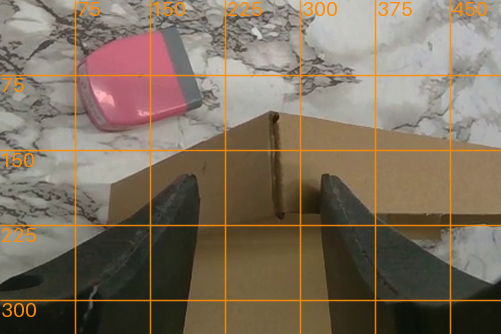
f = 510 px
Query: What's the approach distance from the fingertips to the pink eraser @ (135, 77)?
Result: 8.9 cm
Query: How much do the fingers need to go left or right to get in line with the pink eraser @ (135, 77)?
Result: left by 6.1 cm
